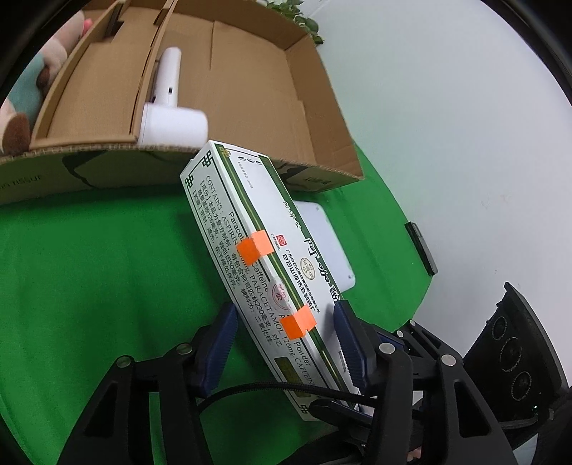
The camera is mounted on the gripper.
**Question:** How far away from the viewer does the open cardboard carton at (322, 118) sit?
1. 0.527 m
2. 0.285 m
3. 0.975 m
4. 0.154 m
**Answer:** 2

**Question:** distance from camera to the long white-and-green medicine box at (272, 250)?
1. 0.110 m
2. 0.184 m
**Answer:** 1

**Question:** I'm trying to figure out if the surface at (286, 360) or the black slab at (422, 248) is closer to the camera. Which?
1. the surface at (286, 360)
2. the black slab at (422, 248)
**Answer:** 1

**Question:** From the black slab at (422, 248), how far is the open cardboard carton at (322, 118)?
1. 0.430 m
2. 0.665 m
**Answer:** 1

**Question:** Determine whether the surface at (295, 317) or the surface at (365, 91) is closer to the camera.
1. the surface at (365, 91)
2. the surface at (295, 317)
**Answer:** 2

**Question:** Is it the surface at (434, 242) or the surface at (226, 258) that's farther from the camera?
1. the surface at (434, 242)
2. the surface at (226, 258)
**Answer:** 1

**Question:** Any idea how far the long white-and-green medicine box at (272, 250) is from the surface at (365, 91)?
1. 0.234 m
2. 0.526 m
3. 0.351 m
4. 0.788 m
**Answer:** 4

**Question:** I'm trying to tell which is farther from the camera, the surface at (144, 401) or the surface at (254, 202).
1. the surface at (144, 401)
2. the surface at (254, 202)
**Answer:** 2

